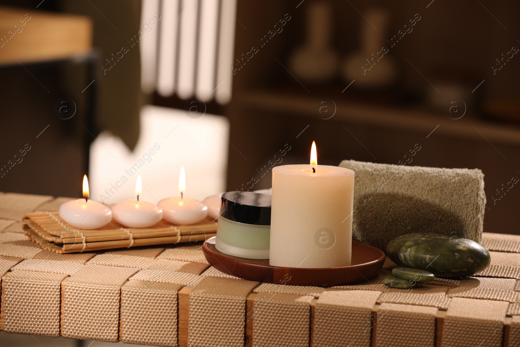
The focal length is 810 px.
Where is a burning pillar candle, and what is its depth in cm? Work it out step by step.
Position in the image: (312, 215)
Edges: (309, 267), (314, 142)
Size in the image = √((314 − 309)² + (267 − 142)²) = 125 px
True size ≈ 10.6 cm
Distance = focal length × true size ÷ size in the image = 810 × 10.6 ÷ 125 = 68.7 cm
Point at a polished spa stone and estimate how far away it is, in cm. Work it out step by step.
Position in the image: (438, 254)
Edges: (386, 248), (490, 260)
Size in the image = √((490 − 386)² + (260 − 248)²) = 105 px
True size ≈ 9.3 cm
Distance = focal length × true size ÷ size in the image = 810 × 9.3 ÷ 105 = 71.7 cm
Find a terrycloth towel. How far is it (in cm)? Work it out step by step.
Position in the image: (415, 202)
Edges: (354, 201), (485, 203)
Size in the image = √((485 − 354)² + (203 − 201)²) = 131 px
True size ≈ 12.6 cm
Distance = focal length × true size ÷ size in the image = 810 × 12.6 ÷ 131 = 77.9 cm
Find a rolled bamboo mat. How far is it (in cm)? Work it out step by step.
Position in the image: (109, 234)
Edges: (25, 233), (215, 234)
Size in the image = √((215 − 25)² + (234 − 233)²) = 190 px
True size ≈ 18.3 cm
Distance = focal length × true size ÷ size in the image = 810 × 18.3 ÷ 190 = 78.0 cm
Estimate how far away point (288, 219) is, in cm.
68.4
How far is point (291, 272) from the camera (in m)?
0.68
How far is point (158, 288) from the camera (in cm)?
67.5
